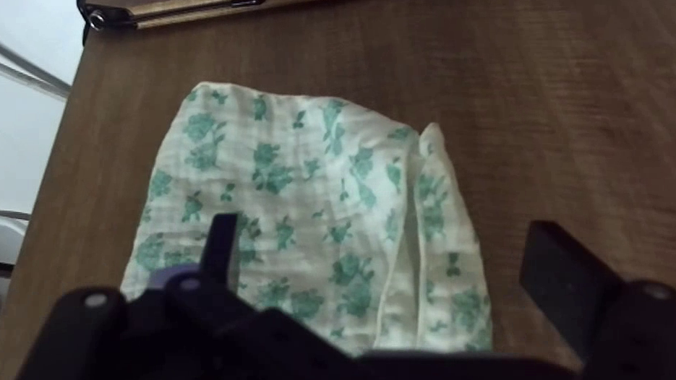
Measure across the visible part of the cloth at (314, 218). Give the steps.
True size ≈ 14.0 cm
Edge pixels: (151, 178), (482, 260)
Size in pixels = √((482 - 151)² + (260 - 178)²) = 341 px
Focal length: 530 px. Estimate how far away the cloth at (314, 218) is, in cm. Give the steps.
Distance from the camera = focal length × true size / size in pixels = 530 × 14.0 / 341 = 21.8 cm
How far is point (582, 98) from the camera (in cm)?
24.9
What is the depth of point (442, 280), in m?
0.184
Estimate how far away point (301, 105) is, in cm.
25.5
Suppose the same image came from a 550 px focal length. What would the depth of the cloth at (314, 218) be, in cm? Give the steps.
Distance from the camera = focal length × true size / size in pixels = 550 × 14.0 / 341 = 22.6 cm
